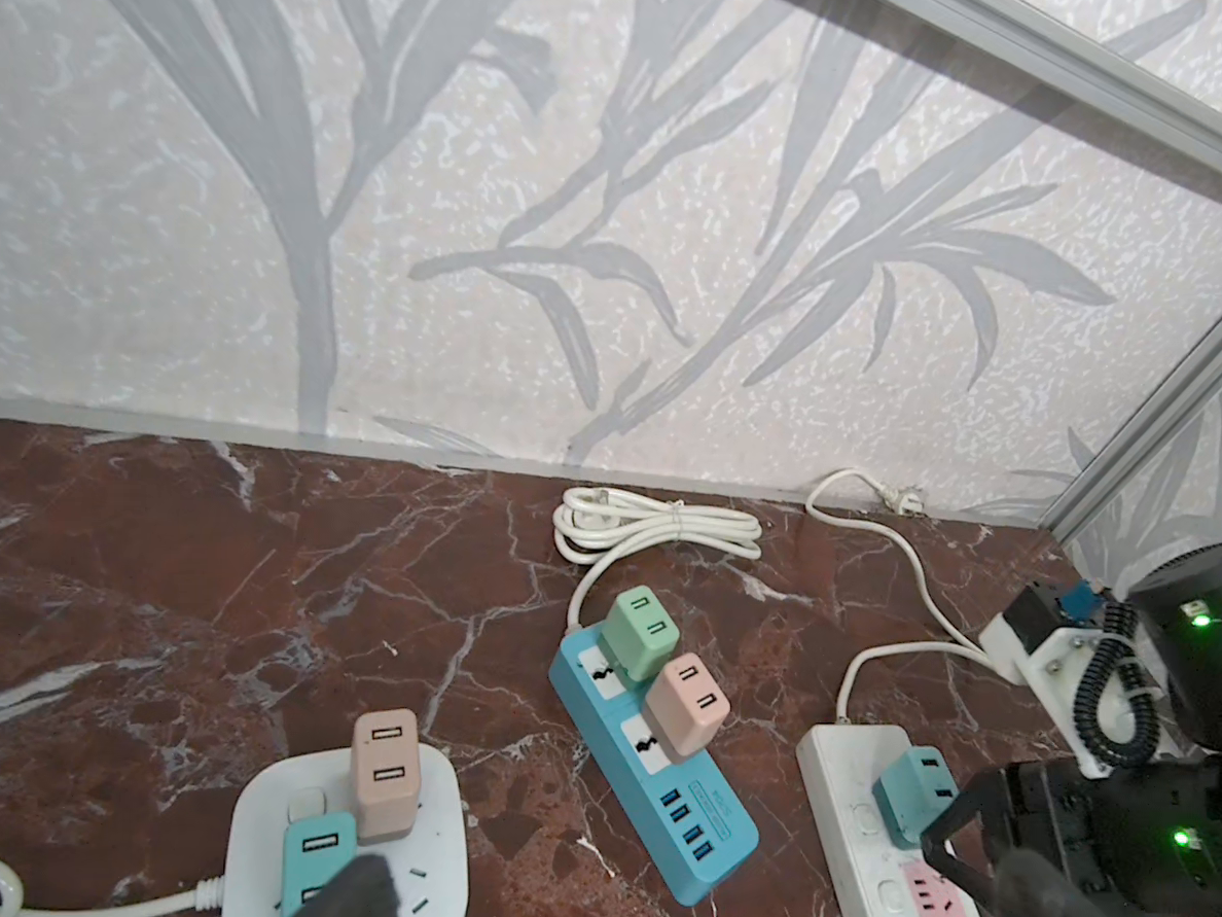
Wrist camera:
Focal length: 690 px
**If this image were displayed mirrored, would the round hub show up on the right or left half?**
right

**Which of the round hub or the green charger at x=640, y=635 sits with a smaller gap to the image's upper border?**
the green charger

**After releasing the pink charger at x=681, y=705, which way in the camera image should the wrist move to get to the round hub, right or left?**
left

